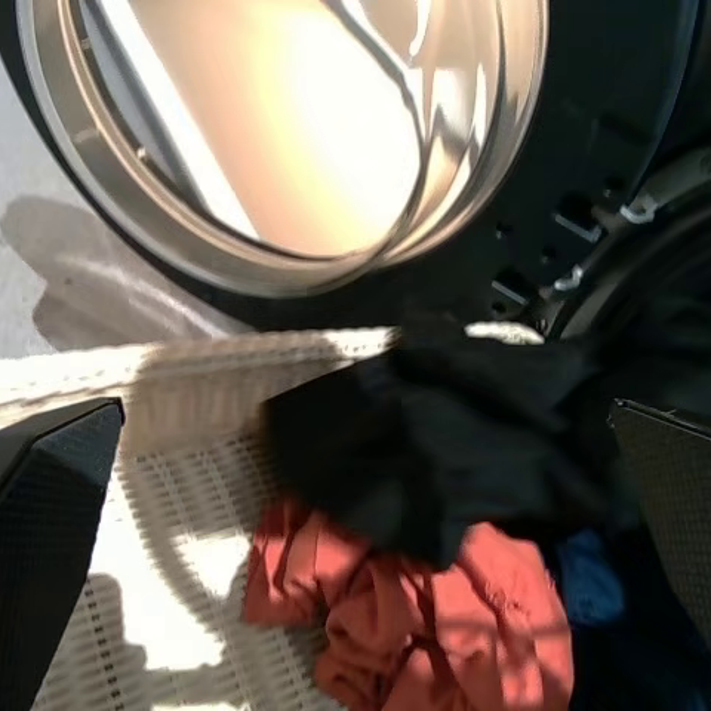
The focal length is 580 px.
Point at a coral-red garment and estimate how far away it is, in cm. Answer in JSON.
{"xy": [473, 636], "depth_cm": 24.6}
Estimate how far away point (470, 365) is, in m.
0.296
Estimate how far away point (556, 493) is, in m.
0.286
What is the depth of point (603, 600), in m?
0.312
